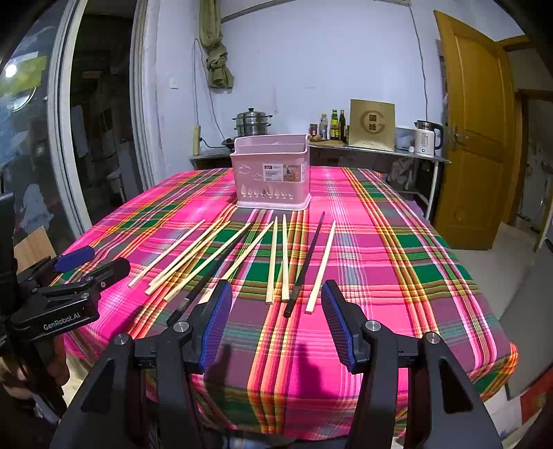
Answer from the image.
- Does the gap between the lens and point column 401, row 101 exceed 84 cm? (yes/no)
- yes
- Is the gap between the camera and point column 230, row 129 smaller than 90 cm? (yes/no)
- no
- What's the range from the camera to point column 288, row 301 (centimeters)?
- It's about 20.4 cm away.
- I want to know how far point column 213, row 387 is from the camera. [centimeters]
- Looks like 12.9 cm.
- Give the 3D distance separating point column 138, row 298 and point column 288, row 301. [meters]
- ~0.180 m
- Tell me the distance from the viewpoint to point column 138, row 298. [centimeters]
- Its depth is about 21.0 cm.
